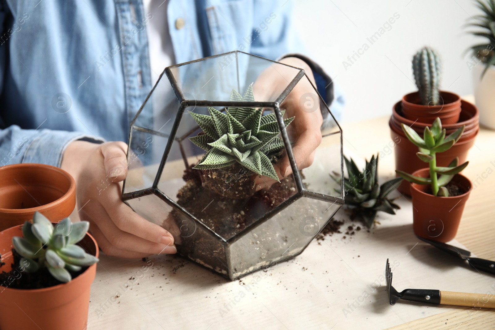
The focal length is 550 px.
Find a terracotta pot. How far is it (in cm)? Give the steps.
Pixel: (413, 160)
Edge pixels: (395, 158), (474, 144)
Size in the image = √((474 − 395)² + (158 − 144)²) = 80 px
Actual size ≈ 9.1 cm
Depth = focal length × actual size / size in the image = 550 × 9.1 / 80 = 62.6 cm
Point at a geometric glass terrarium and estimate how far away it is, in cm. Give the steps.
Pixel: (233, 161)
Edge pixels: (175, 66), (290, 257)
Size in the image = √((290 − 175)² + (257 − 66)²) = 223 px
Actual size ≈ 19.8 cm
Depth = focal length × actual size / size in the image = 550 × 19.8 / 223 = 48.8 cm
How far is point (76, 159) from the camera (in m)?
0.56
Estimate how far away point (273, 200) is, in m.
0.47
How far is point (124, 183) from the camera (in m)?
0.51
